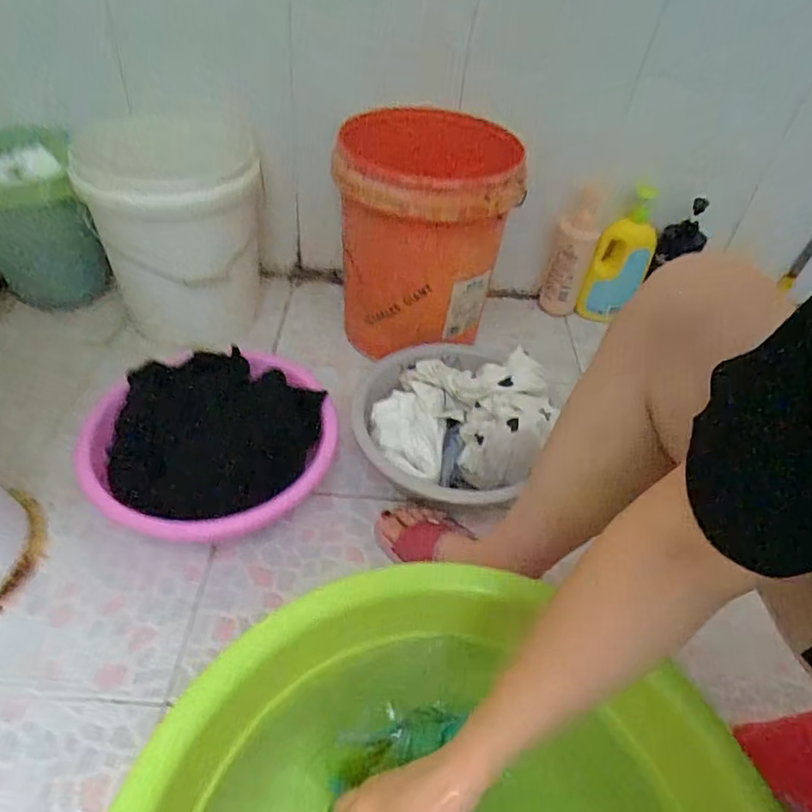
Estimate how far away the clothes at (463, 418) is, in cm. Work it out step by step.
Endpoints: (369, 418), (556, 418)
True span ~ 28.3 cm
Apparent span = 556 - 369 = 187 px
Focal length ~ 560 px
Distance from the camera = focal length * true span / apparent span = 560 * 28.3 / 187 = 84.7 cm
